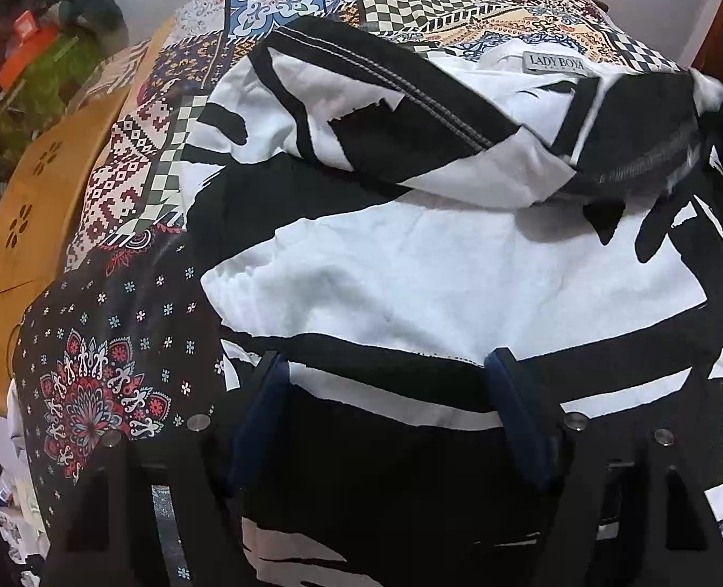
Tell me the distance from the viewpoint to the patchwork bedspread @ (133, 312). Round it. 6 inches.
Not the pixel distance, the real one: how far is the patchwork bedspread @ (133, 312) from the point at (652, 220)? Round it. 10 inches.
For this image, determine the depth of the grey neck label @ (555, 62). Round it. 5 inches.
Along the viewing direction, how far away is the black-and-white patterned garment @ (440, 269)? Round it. 4 inches.
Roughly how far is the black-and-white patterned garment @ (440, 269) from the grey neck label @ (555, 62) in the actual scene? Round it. 6 inches.
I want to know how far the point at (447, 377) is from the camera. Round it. 4 inches.
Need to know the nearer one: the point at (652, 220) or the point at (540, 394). The point at (540, 394).
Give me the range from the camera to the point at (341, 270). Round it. 4 inches.
